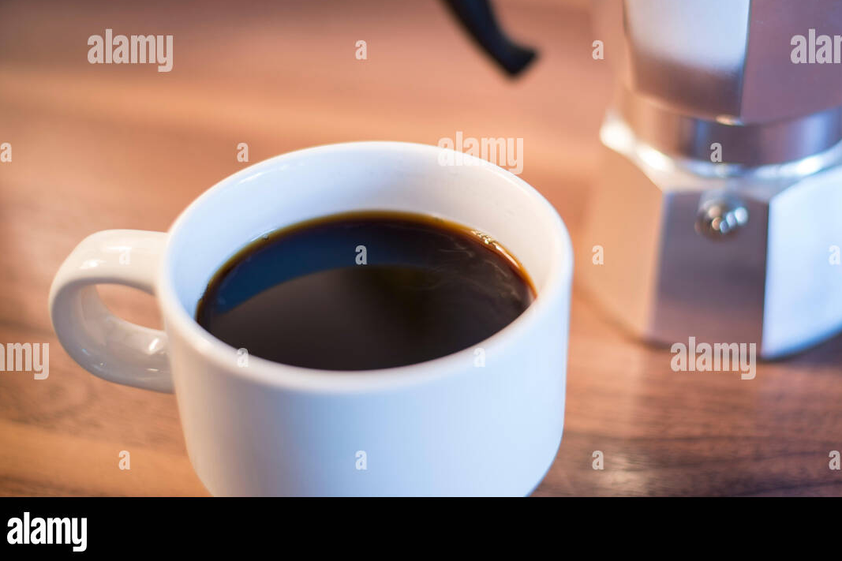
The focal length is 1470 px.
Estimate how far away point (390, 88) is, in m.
0.529
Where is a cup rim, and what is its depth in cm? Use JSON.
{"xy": [375, 375], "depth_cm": 27.9}
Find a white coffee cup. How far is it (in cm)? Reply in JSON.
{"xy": [337, 409], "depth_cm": 27.8}
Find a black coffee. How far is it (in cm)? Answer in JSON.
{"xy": [366, 291], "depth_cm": 34.5}
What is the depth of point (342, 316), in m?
0.336
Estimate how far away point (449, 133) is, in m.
0.502
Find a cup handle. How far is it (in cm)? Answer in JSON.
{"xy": [97, 321], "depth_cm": 32.8}
